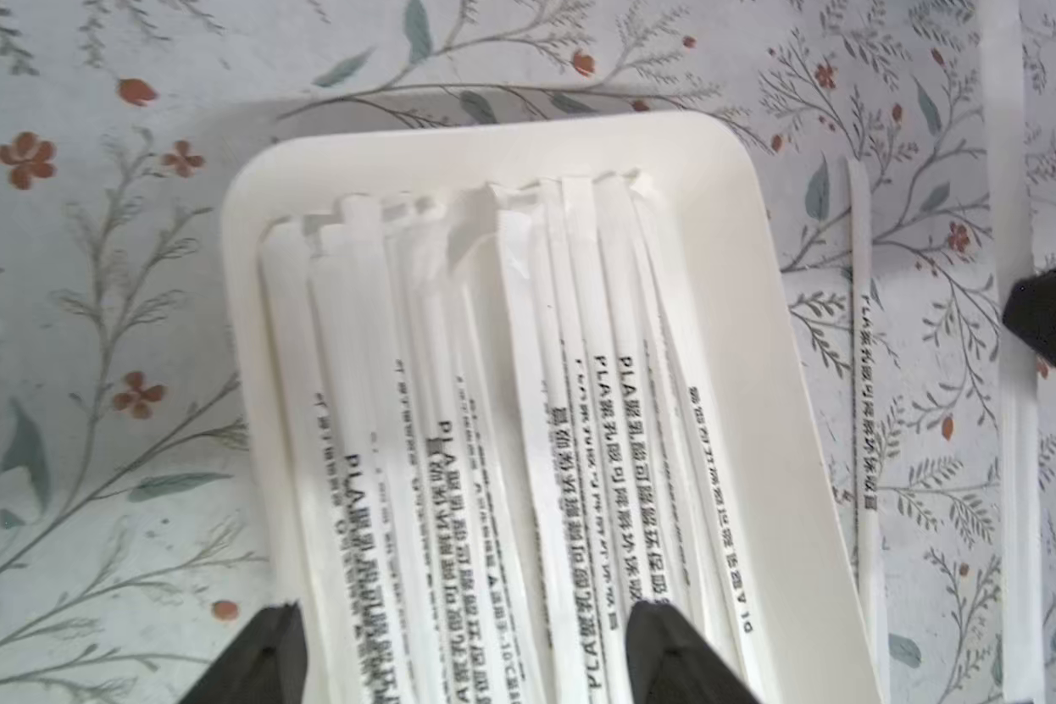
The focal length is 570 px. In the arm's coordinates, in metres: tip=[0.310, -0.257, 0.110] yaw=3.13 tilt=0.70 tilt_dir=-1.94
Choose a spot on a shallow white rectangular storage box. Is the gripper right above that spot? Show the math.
Shallow white rectangular storage box: at (686, 151)
Spot straight below the gripper: (407, 533)
Error right in the image ≈ 0.102 m
Error up in the image ≈ 0.128 m
Image right, in the arm's axes = (cos(yaw), sin(yaw)) = (cos(3.13), sin(3.13)) = (-1.000, 0.012)
Image up, in the arm's axes = (-sin(yaw), cos(yaw)) = (-0.012, -1.000)
Move = error right * image right + error up * image up = 0.102 * (-1.000, 0.012) + 0.128 * (-0.012, -1.000) = (-0.104, -0.127) m
New position = tip + move = (0.310, -0.257) + (-0.104, -0.127) = (0.206, -0.384) m
Distance to move = sqrt((-0.104)^2 + (-0.127)^2) = 0.164 m
Lined up (within 0.02 m)? 0.164 >= 0.02, so no
